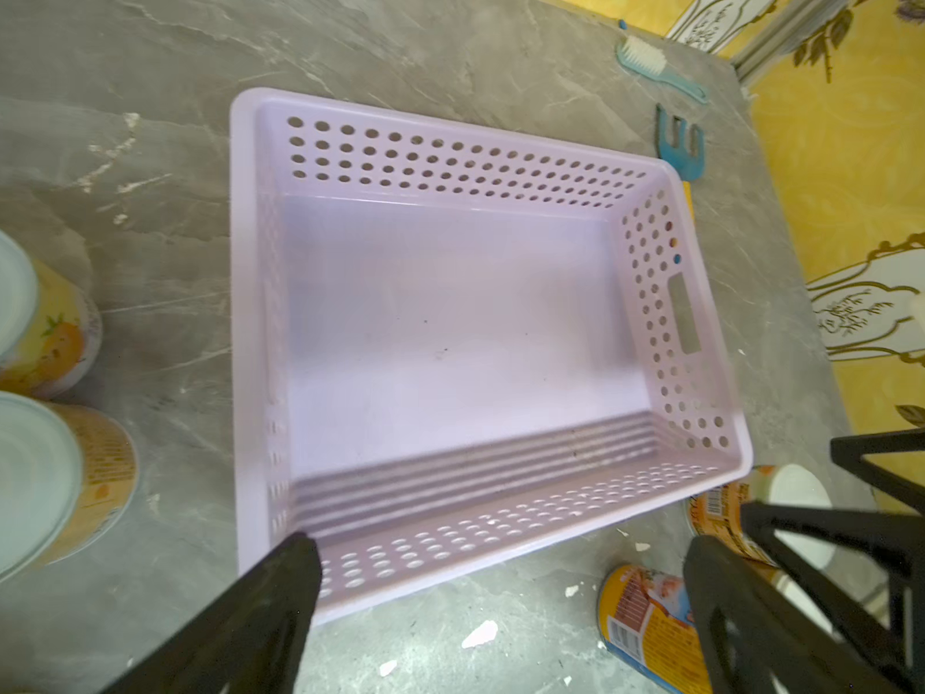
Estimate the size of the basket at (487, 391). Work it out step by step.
True size ≈ 25.8 cm
Edges: (486, 128), (495, 562)
Size in the image = √((495 - 486)² + (562 - 128)²) = 434 px
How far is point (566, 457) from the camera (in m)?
0.328
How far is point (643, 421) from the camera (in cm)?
37.0
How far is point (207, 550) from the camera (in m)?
0.221
